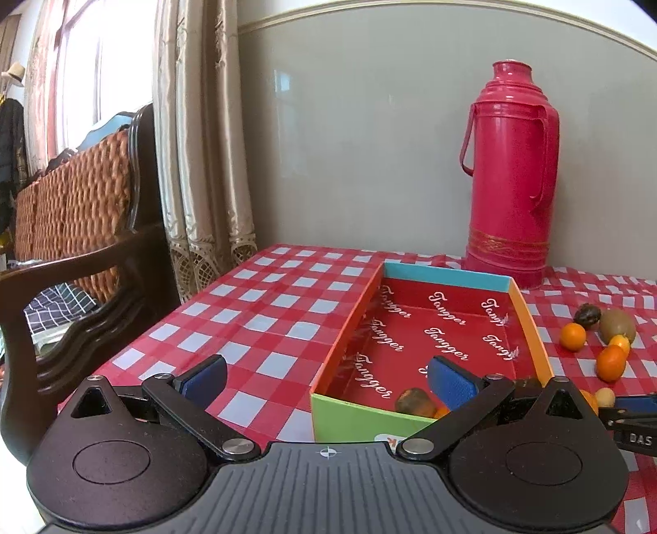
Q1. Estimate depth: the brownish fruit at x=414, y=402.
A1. It's roughly 0.201 m from the lens.

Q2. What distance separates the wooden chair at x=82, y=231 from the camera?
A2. Around 0.704 m.

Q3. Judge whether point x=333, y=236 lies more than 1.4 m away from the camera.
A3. No

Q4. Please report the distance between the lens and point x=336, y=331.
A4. Approximately 0.344 m.

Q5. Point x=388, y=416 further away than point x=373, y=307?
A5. No

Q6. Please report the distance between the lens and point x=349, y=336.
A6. Depth: 0.255 m.

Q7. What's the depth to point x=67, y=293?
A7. Maybe 0.696 m.

